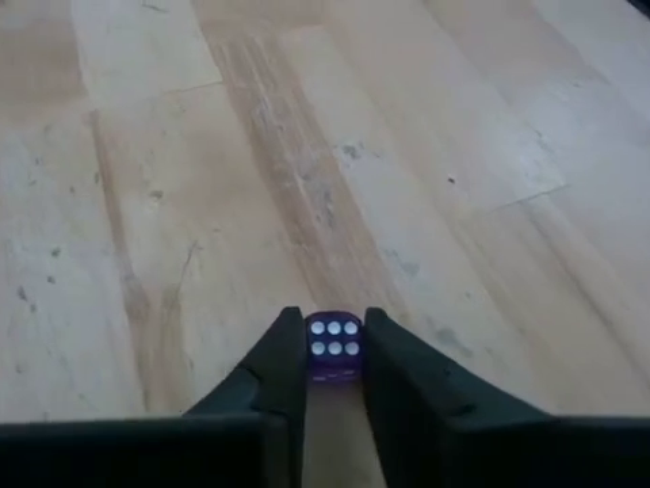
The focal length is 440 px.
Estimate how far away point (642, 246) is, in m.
0.12
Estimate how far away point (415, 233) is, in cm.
11.3
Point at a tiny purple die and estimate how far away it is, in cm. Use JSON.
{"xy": [333, 327], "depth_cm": 9.7}
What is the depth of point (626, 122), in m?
0.14
